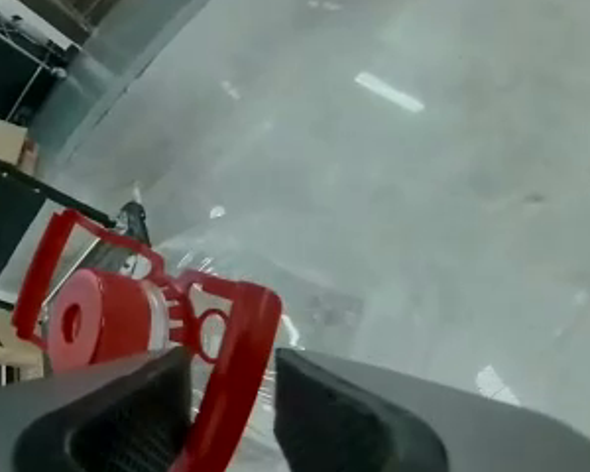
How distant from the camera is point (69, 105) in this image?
1199 mm

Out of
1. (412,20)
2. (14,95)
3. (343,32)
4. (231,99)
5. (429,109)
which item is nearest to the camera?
(429,109)

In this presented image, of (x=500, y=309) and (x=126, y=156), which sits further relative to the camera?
(x=126, y=156)

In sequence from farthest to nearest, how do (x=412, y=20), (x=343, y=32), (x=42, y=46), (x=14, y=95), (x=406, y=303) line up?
(x=42, y=46)
(x=14, y=95)
(x=343, y=32)
(x=412, y=20)
(x=406, y=303)

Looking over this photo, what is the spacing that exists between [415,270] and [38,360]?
1.448m

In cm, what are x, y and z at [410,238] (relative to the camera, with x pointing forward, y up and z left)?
(58.9, -0.8, -22.8)

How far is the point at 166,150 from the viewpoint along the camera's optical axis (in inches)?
39.88

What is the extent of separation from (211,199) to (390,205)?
518 mm

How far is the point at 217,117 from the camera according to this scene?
3.129 feet

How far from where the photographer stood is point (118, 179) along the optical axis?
1009 millimetres

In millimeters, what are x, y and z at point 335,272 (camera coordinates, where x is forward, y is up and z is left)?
(644, -78, -86)

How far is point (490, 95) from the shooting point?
576 millimetres

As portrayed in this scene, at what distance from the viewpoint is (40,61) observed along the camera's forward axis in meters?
1.403

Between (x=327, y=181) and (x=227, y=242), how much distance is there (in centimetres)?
31.5

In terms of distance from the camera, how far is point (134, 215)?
2.430 feet

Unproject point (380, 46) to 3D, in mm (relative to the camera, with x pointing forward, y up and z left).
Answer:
(748, 525, -260)

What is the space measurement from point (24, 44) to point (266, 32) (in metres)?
2.022

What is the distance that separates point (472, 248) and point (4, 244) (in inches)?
41.40

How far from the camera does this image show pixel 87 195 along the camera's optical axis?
98.1 cm

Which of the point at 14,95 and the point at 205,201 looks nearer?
the point at 205,201

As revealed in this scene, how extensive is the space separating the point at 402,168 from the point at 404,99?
0.616ft

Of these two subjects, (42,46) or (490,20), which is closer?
(490,20)

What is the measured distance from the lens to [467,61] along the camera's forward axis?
618 mm
